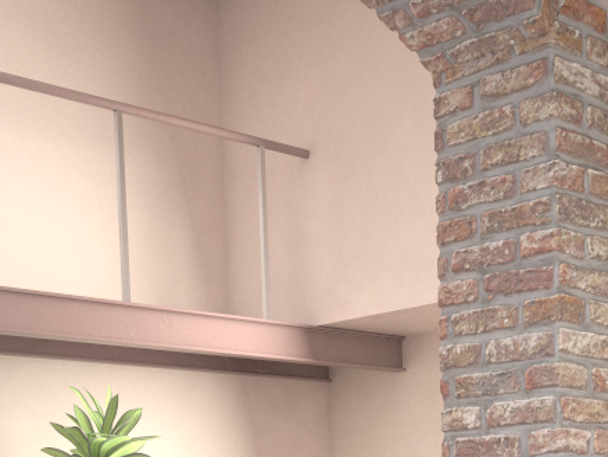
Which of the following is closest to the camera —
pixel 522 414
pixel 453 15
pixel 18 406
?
pixel 522 414

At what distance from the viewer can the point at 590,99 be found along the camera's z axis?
3235mm

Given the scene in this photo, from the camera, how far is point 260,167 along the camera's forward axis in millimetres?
7365

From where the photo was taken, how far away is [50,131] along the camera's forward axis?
24.7 feet

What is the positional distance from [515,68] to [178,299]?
4.82 m

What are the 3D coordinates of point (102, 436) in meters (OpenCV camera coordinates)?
(-1.02, 1.02, 6.48)

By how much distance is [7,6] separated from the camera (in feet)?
24.7

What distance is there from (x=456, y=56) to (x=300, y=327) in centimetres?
407

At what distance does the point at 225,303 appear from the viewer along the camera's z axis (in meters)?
8.03

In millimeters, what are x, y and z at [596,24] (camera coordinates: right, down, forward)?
(711, -483, 3278)

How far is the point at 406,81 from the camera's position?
7040mm

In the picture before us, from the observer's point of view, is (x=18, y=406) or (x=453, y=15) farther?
(x=18, y=406)

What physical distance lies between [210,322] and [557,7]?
4030mm

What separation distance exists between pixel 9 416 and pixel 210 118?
2.31 meters

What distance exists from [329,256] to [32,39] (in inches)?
74.7

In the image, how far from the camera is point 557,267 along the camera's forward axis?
3.05 metres

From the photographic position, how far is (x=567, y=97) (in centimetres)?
316

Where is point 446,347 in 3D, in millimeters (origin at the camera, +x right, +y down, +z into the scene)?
(357, 287, 3282)

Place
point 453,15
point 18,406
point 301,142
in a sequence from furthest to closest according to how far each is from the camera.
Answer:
1. point 301,142
2. point 18,406
3. point 453,15

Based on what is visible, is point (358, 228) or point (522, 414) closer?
point (522, 414)

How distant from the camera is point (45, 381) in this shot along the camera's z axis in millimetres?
7054

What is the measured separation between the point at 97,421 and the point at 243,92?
8.05 feet

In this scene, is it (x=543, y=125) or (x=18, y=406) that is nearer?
(x=543, y=125)
